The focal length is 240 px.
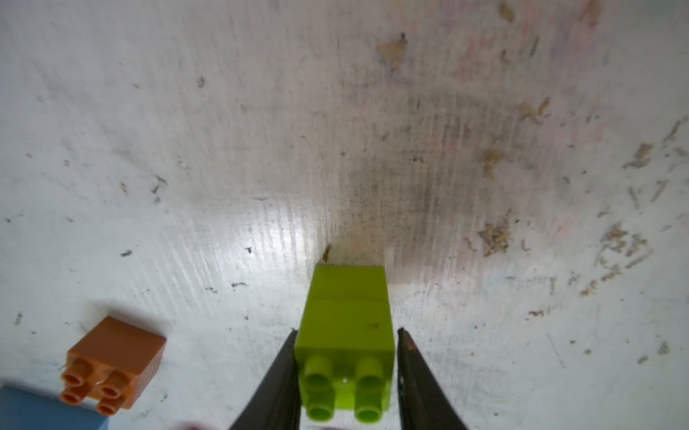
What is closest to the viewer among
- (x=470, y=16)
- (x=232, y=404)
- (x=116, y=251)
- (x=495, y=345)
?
(x=470, y=16)

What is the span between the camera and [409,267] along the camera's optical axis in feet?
0.365

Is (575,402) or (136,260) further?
(575,402)

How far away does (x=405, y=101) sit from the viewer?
85 mm

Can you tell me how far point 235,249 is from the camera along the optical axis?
0.355 feet

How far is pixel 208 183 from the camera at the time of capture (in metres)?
0.097

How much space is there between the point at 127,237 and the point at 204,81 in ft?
0.248

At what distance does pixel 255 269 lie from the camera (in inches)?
4.42

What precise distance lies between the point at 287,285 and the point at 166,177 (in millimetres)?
66

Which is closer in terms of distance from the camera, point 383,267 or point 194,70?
point 194,70

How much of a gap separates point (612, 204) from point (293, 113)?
132mm

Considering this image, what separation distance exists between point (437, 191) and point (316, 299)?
6.1cm

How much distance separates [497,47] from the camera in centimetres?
7.8

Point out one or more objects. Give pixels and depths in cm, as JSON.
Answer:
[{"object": "orange brick", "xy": [116, 358], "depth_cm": 11.5}]

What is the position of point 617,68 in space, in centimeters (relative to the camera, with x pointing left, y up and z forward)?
(-8.9, 4.4, 8.0)

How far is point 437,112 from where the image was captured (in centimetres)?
8.6

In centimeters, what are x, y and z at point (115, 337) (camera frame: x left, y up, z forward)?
(11.8, -5.9, 12.0)

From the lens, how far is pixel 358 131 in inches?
3.49
